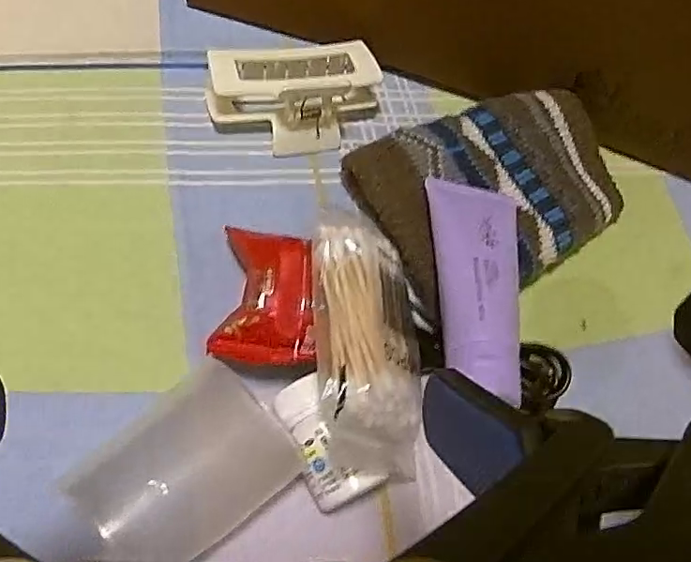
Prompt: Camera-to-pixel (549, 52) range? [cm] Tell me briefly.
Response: Close to 34 cm.

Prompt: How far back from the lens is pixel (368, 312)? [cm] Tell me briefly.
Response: Depth: 25 cm.

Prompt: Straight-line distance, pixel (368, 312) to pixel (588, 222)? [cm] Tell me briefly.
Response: Just about 16 cm.

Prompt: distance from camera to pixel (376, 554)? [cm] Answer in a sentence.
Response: I'd estimate 25 cm.

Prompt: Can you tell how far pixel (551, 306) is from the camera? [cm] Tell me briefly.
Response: Roughly 33 cm.

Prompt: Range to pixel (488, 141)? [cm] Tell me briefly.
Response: Estimated at 34 cm.

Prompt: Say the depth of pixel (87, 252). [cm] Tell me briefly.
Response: 28 cm or so.

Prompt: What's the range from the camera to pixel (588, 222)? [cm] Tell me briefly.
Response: 34 cm from the camera.

